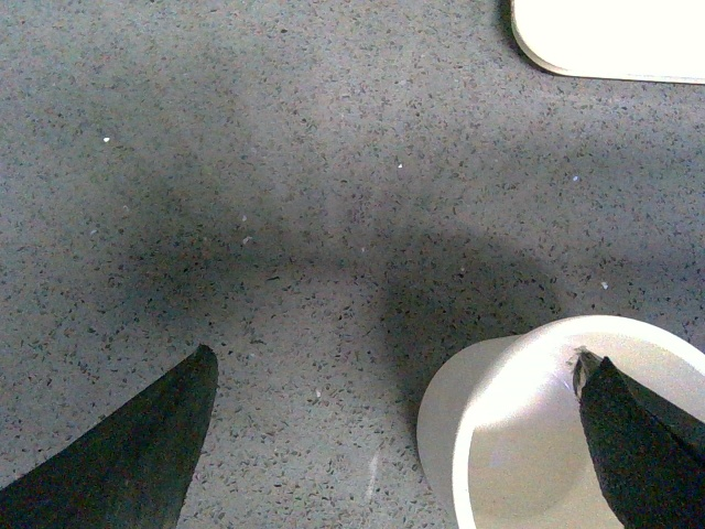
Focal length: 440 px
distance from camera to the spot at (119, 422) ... 73mm.
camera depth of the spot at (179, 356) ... 199mm.
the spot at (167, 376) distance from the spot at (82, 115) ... 203mm.
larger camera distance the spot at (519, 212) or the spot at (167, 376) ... The spot at (519, 212).
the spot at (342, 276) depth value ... 212mm.
